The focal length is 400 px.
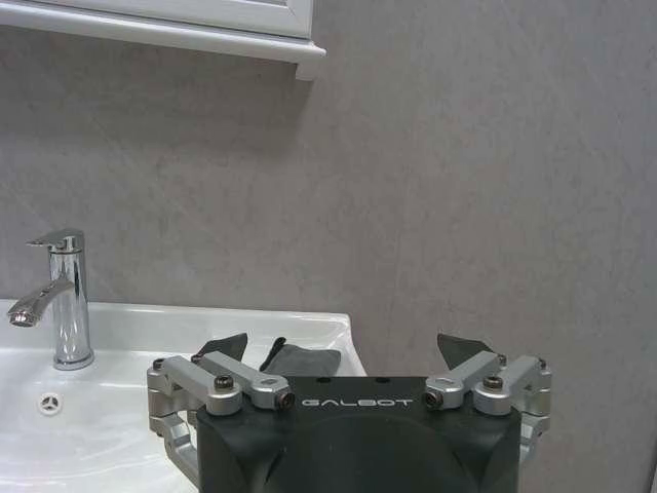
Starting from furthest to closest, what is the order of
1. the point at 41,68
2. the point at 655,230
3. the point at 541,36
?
the point at 655,230 → the point at 541,36 → the point at 41,68

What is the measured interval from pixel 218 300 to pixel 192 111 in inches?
11.67

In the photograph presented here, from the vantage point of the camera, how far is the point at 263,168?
2.055 feet

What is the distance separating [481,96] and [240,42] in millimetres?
399

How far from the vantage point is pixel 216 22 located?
18.95 inches

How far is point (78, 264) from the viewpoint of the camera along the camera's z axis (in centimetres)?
53.5

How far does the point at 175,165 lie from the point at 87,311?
0.25m

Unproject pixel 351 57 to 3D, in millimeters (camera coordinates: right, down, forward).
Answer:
(42, -297, 614)

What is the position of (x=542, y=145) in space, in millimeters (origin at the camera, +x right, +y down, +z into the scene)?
(376, -180, 684)

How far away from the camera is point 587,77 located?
67.4 cm

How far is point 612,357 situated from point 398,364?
0.44 metres

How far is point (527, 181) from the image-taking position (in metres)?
0.69

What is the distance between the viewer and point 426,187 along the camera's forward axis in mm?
670

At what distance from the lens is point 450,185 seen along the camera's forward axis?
0.68 meters

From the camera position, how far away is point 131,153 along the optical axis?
59.6 centimetres

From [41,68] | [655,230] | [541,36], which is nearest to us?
[41,68]

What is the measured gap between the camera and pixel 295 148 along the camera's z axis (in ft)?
2.06

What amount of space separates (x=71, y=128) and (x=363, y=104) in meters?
0.44

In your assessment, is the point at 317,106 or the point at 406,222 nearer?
the point at 317,106

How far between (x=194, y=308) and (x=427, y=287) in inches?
15.53

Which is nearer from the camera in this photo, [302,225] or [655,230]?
[302,225]

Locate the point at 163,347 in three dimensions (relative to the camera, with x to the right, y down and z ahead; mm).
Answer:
(-250, 153, 622)
